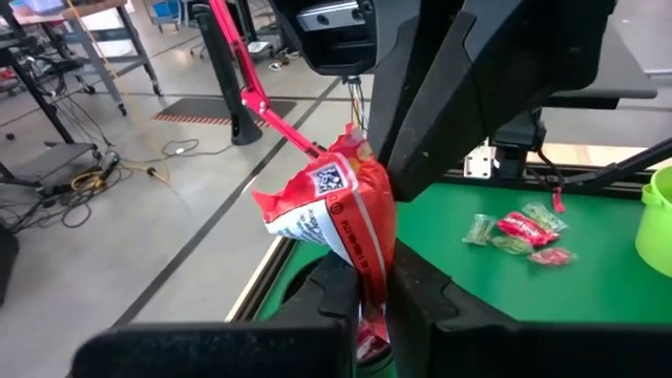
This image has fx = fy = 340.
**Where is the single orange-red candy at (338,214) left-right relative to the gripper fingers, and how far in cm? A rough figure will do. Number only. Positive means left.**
+1

